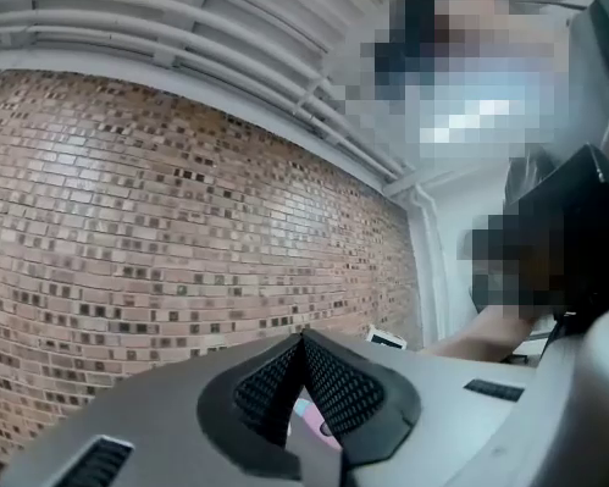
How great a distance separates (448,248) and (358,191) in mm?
1592

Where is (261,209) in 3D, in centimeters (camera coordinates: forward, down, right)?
(116.0, -22.0, -27.6)

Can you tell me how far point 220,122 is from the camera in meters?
1.081

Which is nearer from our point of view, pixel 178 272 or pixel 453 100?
pixel 178 272

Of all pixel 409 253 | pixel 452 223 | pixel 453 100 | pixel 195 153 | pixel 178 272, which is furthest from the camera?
pixel 409 253

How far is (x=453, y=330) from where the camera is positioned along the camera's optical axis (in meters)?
1.997

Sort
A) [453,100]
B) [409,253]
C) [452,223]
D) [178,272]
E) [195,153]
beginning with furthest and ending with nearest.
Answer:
[409,253] > [452,223] > [453,100] > [195,153] > [178,272]

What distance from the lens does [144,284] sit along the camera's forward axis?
0.672 meters

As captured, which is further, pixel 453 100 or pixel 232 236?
pixel 453 100

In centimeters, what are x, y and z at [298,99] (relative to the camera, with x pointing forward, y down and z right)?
(128.4, -119.4, -5.2)

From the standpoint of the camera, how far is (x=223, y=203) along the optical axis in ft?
3.294

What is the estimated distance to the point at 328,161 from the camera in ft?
5.842

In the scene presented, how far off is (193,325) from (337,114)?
1.815 m

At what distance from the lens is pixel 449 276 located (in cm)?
216.8

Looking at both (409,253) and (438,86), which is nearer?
(438,86)

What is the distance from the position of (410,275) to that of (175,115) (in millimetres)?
3154

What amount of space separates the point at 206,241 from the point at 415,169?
8.757ft

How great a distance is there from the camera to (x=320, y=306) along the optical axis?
1285mm

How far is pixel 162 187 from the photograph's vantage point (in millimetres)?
797

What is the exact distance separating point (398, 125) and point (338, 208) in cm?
142.5

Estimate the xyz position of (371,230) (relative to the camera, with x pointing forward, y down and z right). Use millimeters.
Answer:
(2005, -149, 757)

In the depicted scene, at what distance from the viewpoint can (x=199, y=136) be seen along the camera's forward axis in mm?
971

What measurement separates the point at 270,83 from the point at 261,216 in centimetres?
109.3
